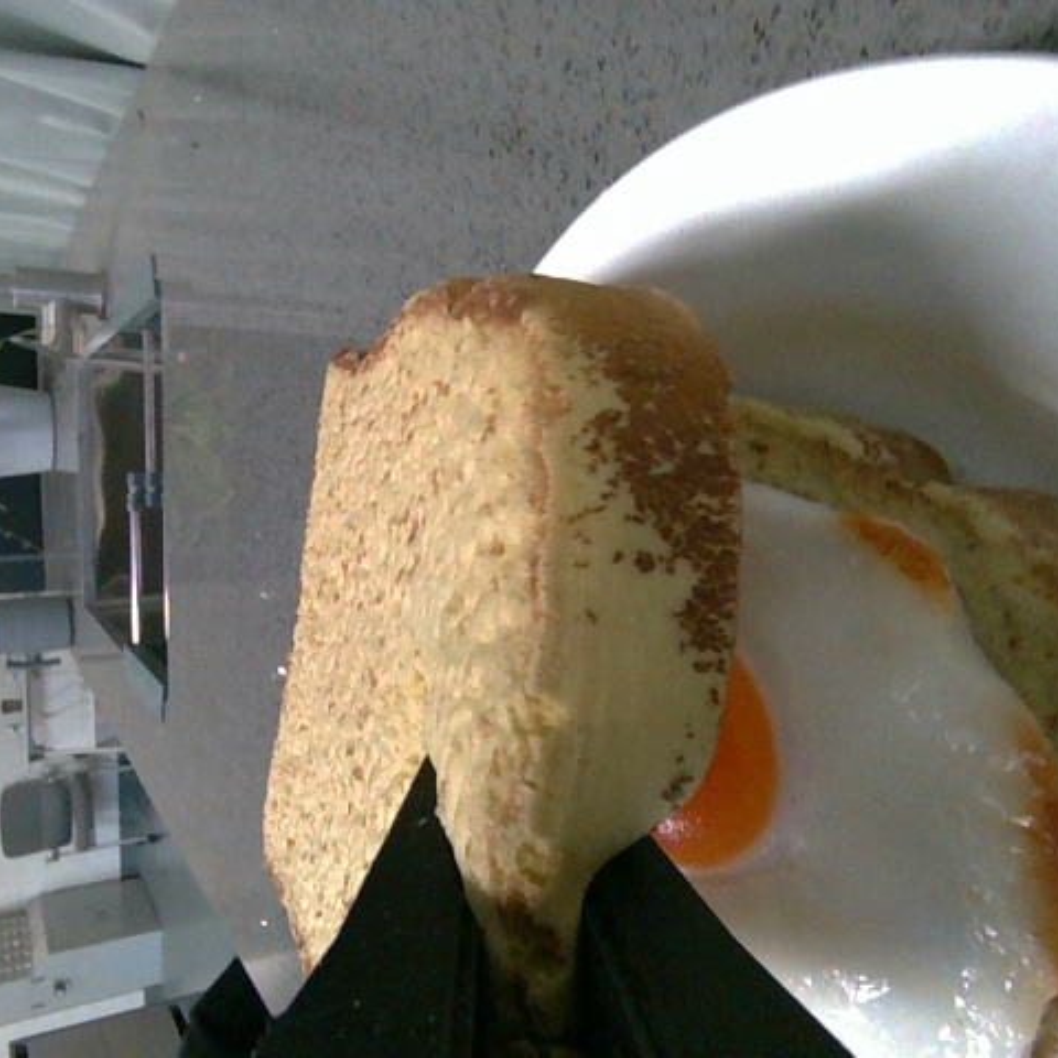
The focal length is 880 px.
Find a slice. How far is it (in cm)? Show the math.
Position in the image: (510, 640)
Endpoints: (472, 910), (562, 280)
Size in pixels = sqrt((562 - 472)^2 + (910 - 280)^2) = 636 px
Actual size: about 5.5 cm
Distance = focal length * actual size / size in pixels = 880 * 5.5 / 636 = 7.6 cm
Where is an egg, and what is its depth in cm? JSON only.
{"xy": [867, 772], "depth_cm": 11.2}
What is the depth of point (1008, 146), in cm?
10.0
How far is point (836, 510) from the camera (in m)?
0.118
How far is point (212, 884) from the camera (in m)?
0.620
